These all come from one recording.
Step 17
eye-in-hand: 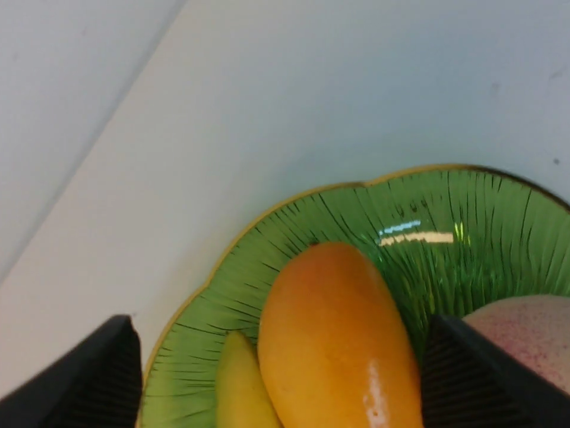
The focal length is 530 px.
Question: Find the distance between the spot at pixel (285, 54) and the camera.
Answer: Relative to the camera, the spot at pixel (285, 54) sits at a depth of 12.8 in.

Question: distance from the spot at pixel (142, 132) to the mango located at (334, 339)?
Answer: The 3D distance between the spot at pixel (142, 132) and the mango located at (334, 339) comes to 7.5 in.

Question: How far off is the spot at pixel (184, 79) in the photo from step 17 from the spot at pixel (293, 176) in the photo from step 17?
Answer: Taking depth into account, the spot at pixel (293, 176) in the photo from step 17 and the spot at pixel (184, 79) in the photo from step 17 are 4.0 in apart.

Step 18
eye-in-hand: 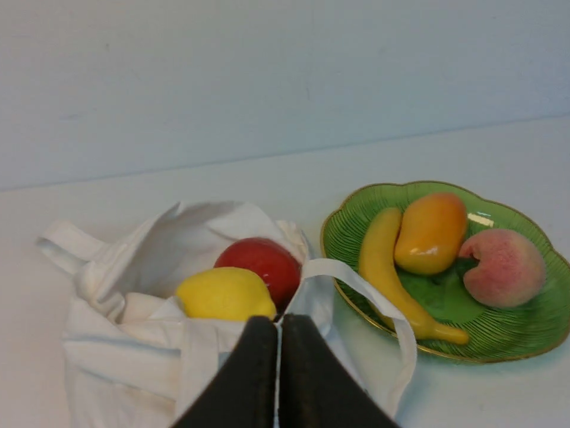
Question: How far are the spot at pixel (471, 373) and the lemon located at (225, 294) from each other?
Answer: distance from the spot at pixel (471, 373) to the lemon located at (225, 294) is roughly 9.6 in

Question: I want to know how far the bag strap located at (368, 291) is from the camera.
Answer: Measured from the camera, the bag strap located at (368, 291) is 16.5 in away.

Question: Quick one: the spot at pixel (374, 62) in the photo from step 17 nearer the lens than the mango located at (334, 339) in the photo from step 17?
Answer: nope

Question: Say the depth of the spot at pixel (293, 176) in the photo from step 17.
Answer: The spot at pixel (293, 176) in the photo from step 17 lies at roughly 11.7 in from the camera.

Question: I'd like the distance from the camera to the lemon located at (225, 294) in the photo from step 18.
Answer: The distance from the camera to the lemon located at (225, 294) in the photo from step 18 is 15.2 in.

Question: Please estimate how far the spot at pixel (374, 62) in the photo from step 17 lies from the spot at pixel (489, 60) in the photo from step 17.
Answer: Measured in 3D, the distance from the spot at pixel (374, 62) in the photo from step 17 to the spot at pixel (489, 60) in the photo from step 17 is 2.4 in.

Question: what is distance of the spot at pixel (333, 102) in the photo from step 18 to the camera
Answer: The camera is separated from the spot at pixel (333, 102) in the photo from step 18 by 27.0 in.

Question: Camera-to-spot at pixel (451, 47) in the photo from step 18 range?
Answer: From the lens, the spot at pixel (451, 47) in the photo from step 18 is about 27.1 in away.

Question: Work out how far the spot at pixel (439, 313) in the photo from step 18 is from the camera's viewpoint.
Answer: Measured from the camera, the spot at pixel (439, 313) in the photo from step 18 is 20.8 in away.

